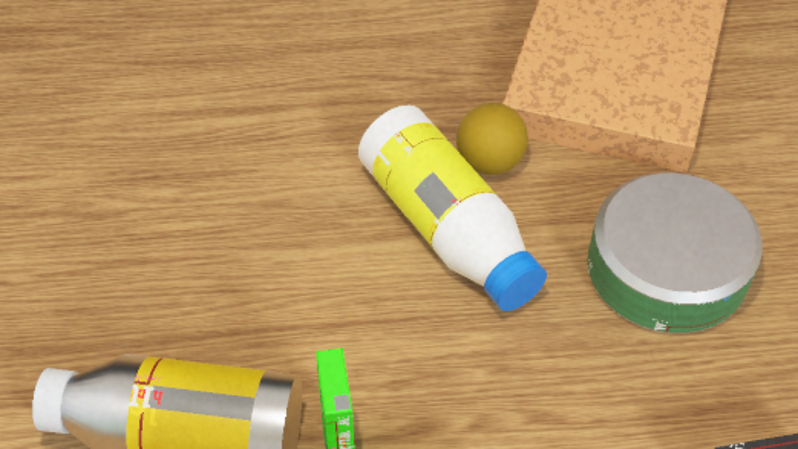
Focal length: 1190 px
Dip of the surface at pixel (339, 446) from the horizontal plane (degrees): 90
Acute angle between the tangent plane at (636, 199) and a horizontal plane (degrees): 0
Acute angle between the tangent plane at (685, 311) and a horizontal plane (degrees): 89
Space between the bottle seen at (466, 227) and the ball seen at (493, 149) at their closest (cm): 0.6
